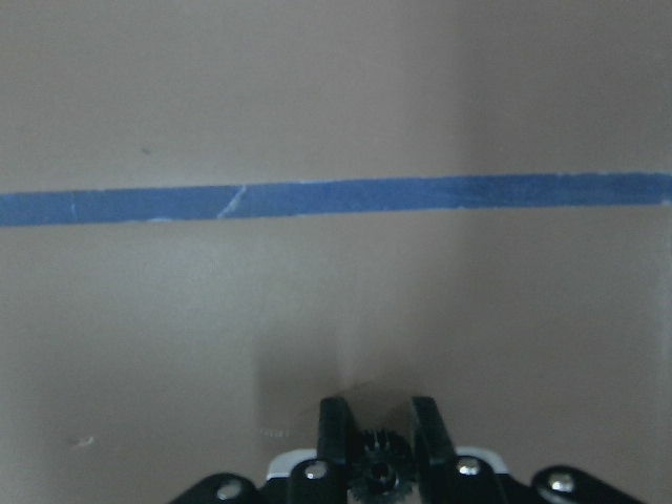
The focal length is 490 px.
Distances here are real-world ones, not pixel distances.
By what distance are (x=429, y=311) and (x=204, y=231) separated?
7.3 centimetres

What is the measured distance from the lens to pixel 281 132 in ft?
0.475

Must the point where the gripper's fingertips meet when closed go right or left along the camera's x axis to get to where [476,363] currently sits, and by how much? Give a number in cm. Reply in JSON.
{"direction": "right", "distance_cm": 3.1}

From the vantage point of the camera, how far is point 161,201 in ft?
0.480

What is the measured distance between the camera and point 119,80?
14.3cm

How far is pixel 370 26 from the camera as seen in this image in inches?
5.59

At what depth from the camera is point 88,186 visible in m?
0.146

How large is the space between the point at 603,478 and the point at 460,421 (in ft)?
0.168

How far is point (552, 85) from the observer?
144 mm

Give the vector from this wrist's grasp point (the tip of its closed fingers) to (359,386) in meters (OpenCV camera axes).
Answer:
(-0.006, -0.016, -0.007)

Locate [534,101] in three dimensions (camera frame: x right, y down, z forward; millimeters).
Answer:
(58, -45, 145)

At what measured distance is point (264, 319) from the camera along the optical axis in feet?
0.494

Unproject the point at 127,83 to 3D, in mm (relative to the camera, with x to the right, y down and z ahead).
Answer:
(-62, -50, 143)

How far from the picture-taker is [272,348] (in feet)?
0.497

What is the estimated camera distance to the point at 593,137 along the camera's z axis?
14.6 centimetres

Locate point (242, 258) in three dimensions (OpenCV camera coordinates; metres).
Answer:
(-0.030, 0.001, 0.148)

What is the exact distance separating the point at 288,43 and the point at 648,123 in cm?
11.0

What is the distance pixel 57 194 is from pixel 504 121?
0.136 metres

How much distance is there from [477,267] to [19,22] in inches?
6.03

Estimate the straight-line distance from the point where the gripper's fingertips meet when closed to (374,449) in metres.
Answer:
0.014
